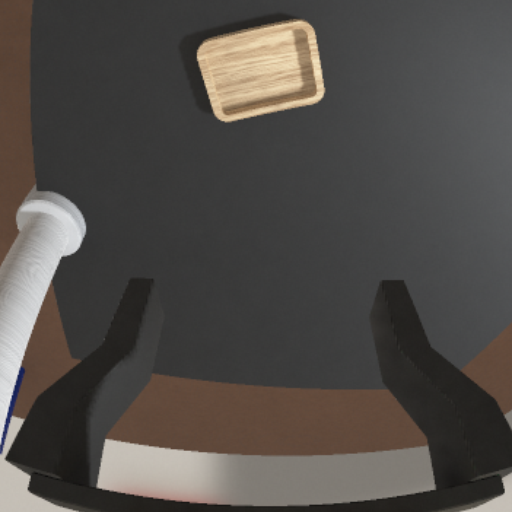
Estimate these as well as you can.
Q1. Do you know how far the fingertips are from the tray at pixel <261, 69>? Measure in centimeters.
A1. 24.9 cm

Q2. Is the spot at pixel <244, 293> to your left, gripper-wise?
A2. yes

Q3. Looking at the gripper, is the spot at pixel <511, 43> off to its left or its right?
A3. right

